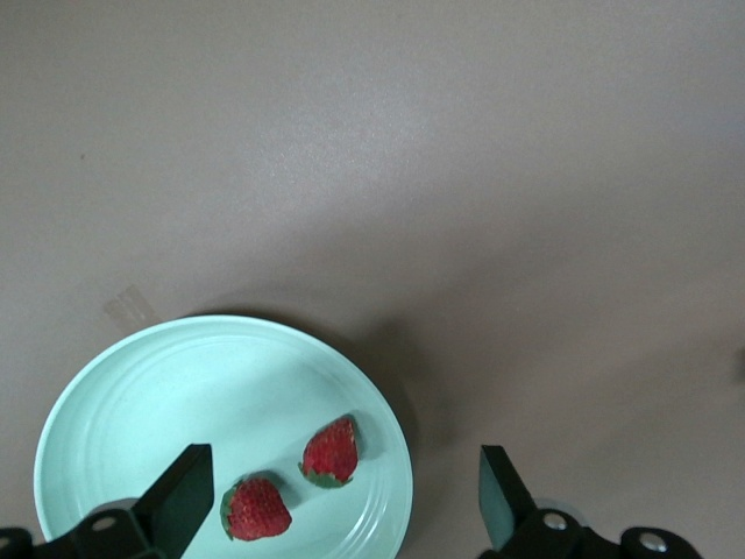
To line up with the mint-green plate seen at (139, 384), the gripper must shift left.
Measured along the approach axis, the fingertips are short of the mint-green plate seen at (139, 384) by 3.3 inches.
